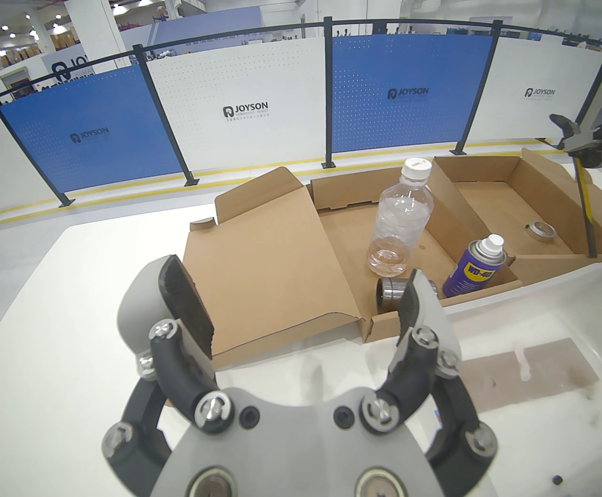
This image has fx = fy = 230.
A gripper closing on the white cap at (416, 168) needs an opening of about 2.9 cm.
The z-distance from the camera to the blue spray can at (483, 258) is 26.2 cm.
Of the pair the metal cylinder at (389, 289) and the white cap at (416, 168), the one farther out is the metal cylinder.
